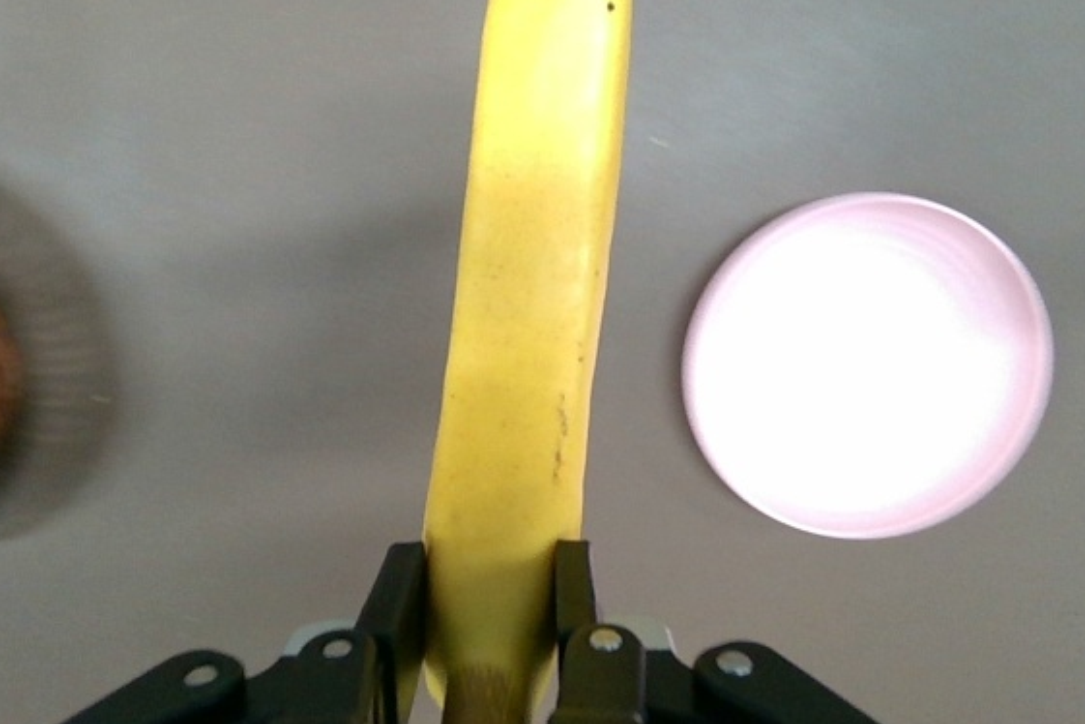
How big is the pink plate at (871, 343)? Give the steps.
True size: about 20.4 cm
Opposite edges: (683, 365), (1051, 365)
Size in the image = 1051 - 683 = 368 px
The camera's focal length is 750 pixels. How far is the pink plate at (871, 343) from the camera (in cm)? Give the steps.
Depth = focal length * true size / size in the image = 750 * 20.4 / 368 = 41.6 cm
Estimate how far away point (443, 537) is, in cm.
14.7
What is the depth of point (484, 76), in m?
0.156
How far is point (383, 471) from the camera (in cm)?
46.4
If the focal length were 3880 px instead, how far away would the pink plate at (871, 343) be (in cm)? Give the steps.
Depth = focal length * true size / size in the image = 3880 * 20.4 / 368 = 215.1 cm
